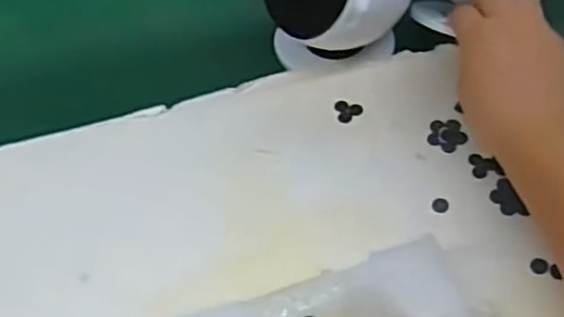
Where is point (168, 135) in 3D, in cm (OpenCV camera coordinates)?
(-6.8, -1.4, 45.0)

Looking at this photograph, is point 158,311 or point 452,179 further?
point 452,179

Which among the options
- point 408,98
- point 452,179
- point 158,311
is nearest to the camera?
point 158,311

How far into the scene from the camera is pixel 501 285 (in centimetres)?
36.8

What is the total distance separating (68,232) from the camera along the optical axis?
16.34 inches

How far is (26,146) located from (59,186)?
4.0 centimetres

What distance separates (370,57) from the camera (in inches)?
19.30

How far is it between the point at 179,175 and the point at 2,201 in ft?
0.323

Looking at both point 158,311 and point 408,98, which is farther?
point 408,98

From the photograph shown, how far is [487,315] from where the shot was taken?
0.361 m

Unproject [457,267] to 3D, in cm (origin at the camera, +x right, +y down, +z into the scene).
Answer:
(10.1, 6.3, 38.3)

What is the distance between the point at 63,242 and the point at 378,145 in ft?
0.632

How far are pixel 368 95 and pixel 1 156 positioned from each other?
0.229 m

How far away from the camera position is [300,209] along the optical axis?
41.0 centimetres

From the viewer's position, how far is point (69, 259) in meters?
0.405

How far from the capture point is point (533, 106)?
1.225 ft

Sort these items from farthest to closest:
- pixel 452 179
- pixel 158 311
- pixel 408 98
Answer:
pixel 408 98
pixel 452 179
pixel 158 311

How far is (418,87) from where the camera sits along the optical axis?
0.467m

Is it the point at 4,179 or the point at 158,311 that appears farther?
the point at 4,179

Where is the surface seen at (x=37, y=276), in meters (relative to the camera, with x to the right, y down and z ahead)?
(-0.129, 0.065, 0.401)

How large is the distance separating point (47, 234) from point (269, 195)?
0.124m

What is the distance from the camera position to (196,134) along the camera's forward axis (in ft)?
1.466

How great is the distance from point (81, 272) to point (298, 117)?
0.522ft
